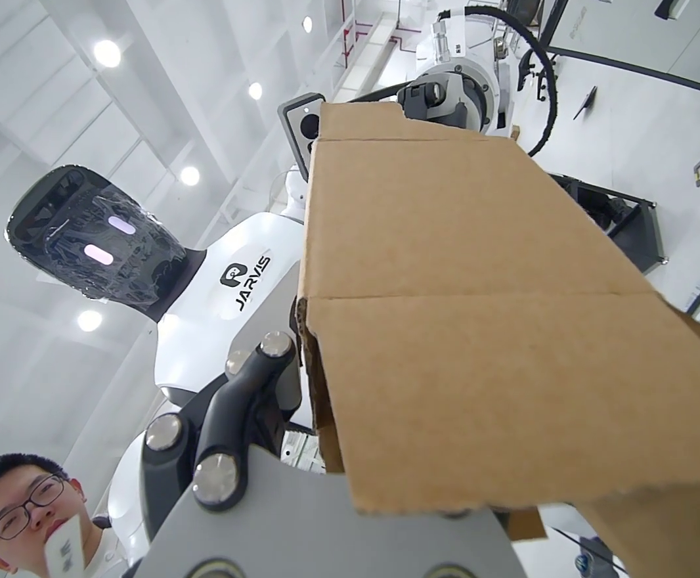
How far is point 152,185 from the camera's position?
13.261 feet

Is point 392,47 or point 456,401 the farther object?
point 392,47

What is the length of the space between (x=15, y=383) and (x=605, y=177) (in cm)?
597.0

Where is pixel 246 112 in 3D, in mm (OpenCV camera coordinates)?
(-1612, -2693, 4679)

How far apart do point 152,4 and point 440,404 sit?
519.4cm

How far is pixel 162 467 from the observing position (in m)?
0.068

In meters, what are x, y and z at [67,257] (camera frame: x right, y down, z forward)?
(-0.367, -0.038, 0.393)

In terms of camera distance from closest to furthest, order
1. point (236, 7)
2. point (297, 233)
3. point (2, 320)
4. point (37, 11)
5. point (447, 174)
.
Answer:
point (447, 174) → point (297, 233) → point (37, 11) → point (2, 320) → point (236, 7)

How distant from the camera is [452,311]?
0.075m

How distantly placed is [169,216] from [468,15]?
16.132ft

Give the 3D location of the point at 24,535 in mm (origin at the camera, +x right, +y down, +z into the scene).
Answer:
(-518, 396, 465)

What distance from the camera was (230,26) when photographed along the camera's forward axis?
4.117 metres

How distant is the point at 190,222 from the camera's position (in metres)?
4.561

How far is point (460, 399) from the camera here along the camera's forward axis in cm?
6.3

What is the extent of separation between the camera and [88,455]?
4235 mm

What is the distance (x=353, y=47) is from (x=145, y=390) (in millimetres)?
7748

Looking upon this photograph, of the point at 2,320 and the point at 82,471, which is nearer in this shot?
the point at 2,320

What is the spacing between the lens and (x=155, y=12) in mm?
3345

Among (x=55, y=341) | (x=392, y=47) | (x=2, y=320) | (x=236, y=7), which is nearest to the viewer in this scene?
(x=2, y=320)

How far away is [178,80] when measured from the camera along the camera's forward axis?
3.707 metres

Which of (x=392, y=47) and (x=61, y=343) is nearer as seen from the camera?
(x=61, y=343)

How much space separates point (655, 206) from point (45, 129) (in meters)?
5.045

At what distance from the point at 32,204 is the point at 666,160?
7.596 feet
